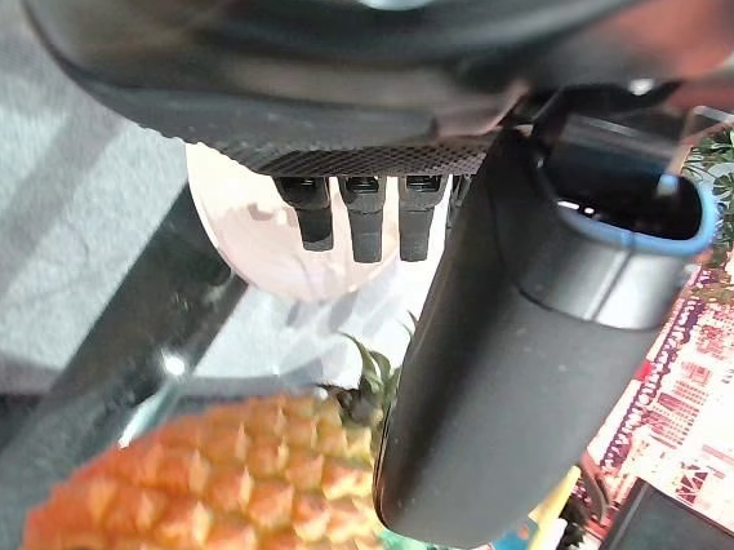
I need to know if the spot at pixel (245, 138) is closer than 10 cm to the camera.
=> yes
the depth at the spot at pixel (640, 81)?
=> 4.5 cm
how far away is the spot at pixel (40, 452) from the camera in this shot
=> 23.3 cm
